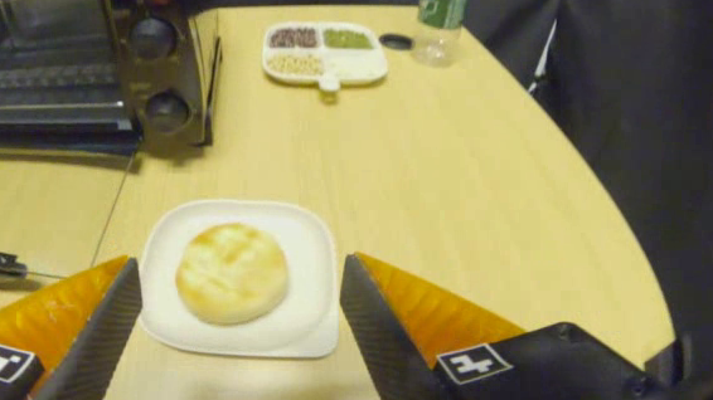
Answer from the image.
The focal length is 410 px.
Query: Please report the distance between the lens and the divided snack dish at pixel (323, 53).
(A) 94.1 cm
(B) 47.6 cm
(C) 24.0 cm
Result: (B)
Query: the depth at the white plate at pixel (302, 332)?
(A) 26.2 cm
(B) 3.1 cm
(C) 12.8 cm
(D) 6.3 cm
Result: (A)
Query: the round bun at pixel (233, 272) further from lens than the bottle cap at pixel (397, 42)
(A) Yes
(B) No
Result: (B)
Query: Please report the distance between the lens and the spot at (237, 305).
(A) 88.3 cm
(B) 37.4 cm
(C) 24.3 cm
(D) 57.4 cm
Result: (C)
